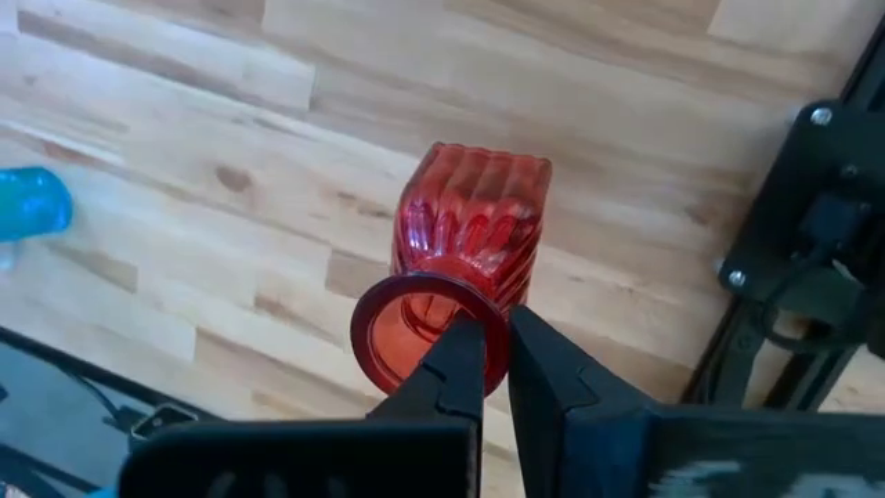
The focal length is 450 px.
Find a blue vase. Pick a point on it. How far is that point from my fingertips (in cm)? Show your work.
Where the fingertips would meet: pixel (495, 325), depth ≈ 10.9 cm
Blue vase: pixel (29, 204), depth ≈ 39.3 cm
Ahead = object depth - fingertip depth = 39.3 - 10.9 = 28.4 cm
Right of the fingertips ≈ -38.4 cm
Down from the fingertips ≈ -5.8 cm
Straight-line distance = √(ahead² + right² + down²) = √(28.4² + (-38.4)² + (-5.8)²) = 48.1 cm
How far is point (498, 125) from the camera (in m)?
0.323
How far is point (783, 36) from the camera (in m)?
0.273
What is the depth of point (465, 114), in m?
0.326
